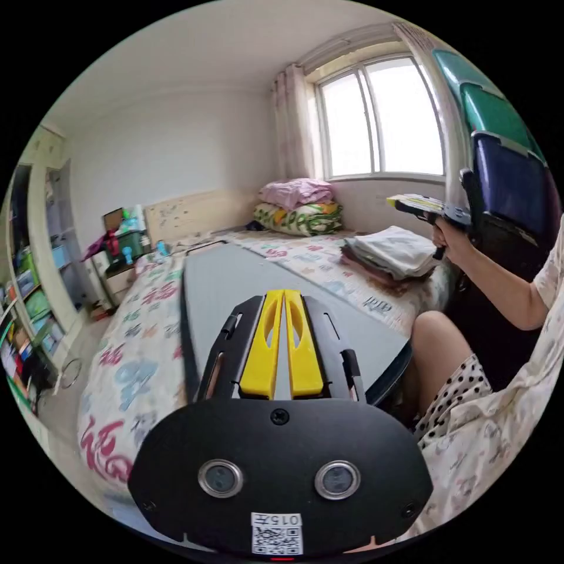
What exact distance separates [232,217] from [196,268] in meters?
2.13

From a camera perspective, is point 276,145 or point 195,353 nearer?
point 195,353

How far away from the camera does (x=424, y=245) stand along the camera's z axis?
80.2cm

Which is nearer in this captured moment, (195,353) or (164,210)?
(195,353)

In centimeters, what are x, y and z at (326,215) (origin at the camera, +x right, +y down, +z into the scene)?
(63.7, -104.6, 222.6)

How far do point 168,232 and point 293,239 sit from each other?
2378 mm

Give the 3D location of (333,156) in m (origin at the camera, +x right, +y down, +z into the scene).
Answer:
(0.940, -2.427, 2.400)

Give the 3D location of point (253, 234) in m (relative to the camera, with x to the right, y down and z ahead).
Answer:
(-0.490, -0.875, 2.617)

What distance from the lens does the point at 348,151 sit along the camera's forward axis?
2.14 meters

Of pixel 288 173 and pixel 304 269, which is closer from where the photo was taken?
pixel 304 269

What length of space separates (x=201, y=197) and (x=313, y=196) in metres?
2.13

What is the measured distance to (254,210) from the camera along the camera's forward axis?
3.24 metres

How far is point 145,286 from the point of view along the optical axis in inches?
48.79

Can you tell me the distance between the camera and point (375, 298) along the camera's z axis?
78.8cm

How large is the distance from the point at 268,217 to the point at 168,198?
1977mm

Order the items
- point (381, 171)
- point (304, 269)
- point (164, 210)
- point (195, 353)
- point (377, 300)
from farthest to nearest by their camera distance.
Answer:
point (164, 210), point (381, 171), point (304, 269), point (377, 300), point (195, 353)

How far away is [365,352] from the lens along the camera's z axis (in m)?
0.48

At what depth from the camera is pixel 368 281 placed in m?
0.96

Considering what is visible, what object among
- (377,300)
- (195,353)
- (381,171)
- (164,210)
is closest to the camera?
(195,353)

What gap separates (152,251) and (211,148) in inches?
90.58

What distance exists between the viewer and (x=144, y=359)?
1.746 feet

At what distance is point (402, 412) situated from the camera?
2.023 ft

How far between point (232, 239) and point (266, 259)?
4.122 ft
